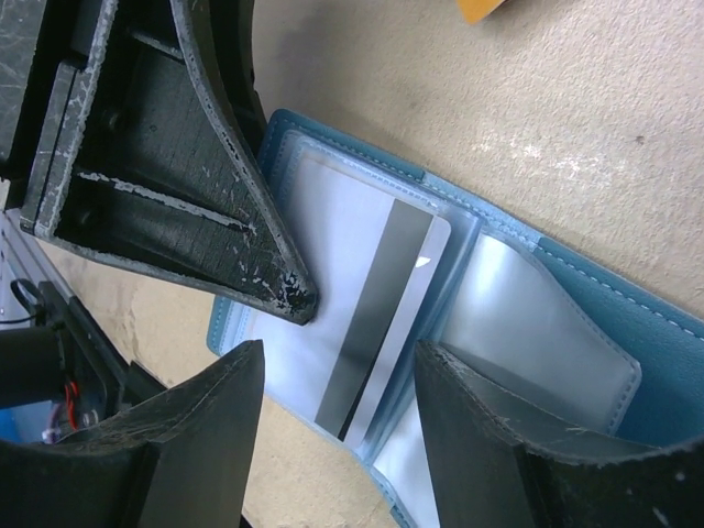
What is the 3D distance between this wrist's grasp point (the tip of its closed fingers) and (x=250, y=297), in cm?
3.3

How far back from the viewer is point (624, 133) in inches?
4.46

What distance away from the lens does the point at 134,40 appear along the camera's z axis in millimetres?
128

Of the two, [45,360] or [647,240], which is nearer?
[647,240]

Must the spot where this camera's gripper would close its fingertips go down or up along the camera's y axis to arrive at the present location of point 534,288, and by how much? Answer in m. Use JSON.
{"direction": "up", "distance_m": 0.022}

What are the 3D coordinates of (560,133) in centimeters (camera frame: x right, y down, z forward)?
(5.4, -3.3, 12.4)

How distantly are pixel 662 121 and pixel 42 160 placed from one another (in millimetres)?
154

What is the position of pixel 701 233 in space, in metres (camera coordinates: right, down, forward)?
(0.075, -0.006, 0.103)

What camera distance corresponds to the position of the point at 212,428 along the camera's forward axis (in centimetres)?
8.7

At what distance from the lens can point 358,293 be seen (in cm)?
14.9

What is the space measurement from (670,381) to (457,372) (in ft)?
0.152

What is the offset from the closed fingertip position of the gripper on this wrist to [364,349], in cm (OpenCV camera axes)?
(0.9, -0.1, 0.3)

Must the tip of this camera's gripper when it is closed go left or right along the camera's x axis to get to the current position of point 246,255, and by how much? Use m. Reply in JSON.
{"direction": "left", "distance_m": 0.028}

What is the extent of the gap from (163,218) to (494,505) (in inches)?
4.75

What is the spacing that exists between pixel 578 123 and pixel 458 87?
3.9 centimetres

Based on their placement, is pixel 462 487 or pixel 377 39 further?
pixel 377 39

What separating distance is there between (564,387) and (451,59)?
3.90 inches

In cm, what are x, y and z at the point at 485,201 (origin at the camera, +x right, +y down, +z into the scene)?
(3.7, -1.7, 13.5)

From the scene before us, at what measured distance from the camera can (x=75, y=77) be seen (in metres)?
0.120

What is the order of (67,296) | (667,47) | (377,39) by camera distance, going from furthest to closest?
(67,296) > (377,39) > (667,47)

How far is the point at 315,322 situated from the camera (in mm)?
159

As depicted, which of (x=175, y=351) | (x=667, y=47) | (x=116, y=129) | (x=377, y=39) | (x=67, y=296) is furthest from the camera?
(x=67, y=296)

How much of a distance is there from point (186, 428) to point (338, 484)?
4.99 inches

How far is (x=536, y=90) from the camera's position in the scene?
128mm

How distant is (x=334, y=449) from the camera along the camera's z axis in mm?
185

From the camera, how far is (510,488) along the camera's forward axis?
6.2cm
